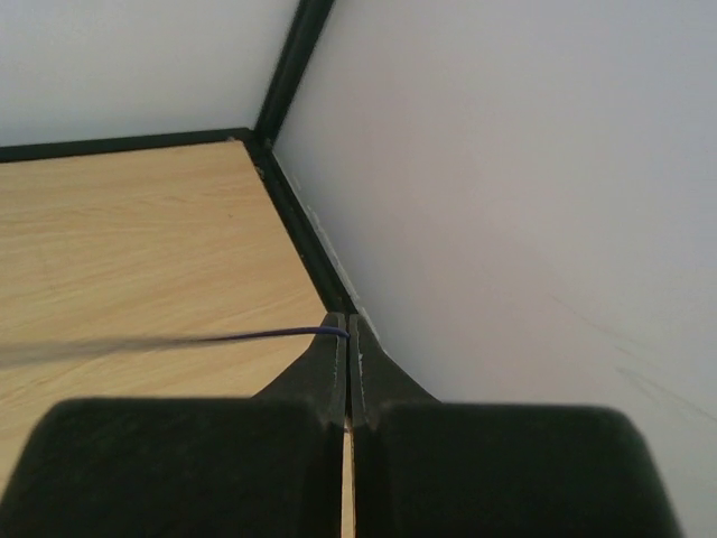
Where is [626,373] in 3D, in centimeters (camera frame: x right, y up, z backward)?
(21.9, -8.6, -36.0)

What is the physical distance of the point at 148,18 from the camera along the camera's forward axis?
45.0cm

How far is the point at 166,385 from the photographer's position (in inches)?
17.13

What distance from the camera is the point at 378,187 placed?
54.1 centimetres

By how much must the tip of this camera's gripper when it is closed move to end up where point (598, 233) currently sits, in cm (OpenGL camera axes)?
(19.7, 4.8, -20.4)

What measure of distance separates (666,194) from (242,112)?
545 millimetres

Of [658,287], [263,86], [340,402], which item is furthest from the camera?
[263,86]

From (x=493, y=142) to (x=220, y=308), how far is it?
33.8 cm

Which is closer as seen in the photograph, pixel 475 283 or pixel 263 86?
pixel 475 283

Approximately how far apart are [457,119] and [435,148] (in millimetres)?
40

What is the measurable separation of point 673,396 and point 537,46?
0.297 meters

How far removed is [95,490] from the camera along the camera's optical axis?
0.095 ft

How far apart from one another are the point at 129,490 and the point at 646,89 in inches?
14.77

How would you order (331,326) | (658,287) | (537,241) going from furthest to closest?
(537,241)
(658,287)
(331,326)

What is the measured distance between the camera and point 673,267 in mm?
317

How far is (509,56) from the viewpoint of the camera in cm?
37.2

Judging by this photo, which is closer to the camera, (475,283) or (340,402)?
(340,402)

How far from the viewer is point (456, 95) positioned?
0.422 meters

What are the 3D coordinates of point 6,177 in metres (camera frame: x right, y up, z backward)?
(-0.378, 0.098, -0.459)

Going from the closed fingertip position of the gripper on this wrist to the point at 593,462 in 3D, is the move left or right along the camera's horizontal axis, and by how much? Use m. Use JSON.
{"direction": "right", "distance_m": 0.022}

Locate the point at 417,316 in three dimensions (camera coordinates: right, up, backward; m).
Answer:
(0.068, -0.057, -0.542)

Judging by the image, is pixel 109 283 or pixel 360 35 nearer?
pixel 109 283

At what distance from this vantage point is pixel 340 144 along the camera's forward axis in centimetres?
57.6

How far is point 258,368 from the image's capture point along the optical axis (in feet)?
1.585

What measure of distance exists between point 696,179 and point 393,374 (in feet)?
1.021

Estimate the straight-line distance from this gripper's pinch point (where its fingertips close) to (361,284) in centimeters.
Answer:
46.8

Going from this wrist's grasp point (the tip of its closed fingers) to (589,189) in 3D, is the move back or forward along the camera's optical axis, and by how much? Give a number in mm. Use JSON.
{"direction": "forward", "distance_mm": 200}
